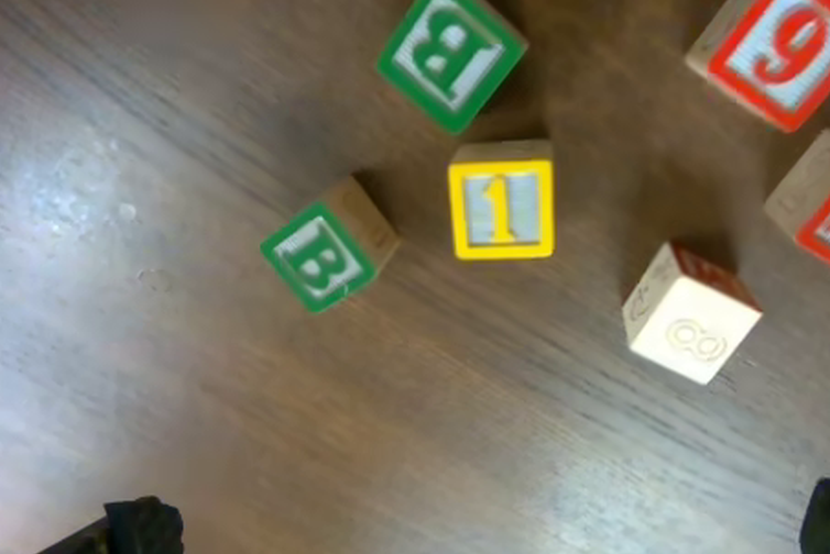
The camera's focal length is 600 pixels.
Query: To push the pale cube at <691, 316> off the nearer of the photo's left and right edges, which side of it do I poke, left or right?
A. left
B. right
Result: A. left
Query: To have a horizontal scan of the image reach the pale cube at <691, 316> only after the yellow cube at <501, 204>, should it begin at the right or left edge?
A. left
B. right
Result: A. left
